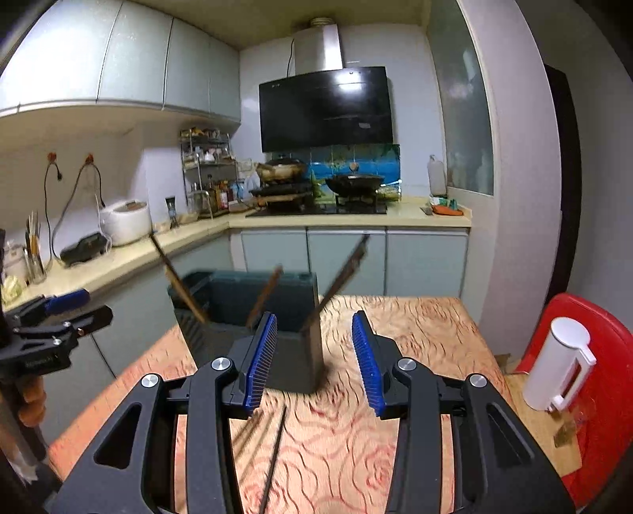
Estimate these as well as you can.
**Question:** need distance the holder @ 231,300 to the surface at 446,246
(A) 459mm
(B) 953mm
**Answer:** B

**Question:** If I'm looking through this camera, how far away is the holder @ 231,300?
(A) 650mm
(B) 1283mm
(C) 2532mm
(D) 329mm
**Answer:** D

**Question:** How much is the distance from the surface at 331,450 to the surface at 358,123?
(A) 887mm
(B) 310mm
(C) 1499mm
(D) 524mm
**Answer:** C

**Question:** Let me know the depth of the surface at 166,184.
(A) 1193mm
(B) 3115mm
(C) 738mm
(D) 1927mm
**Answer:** A

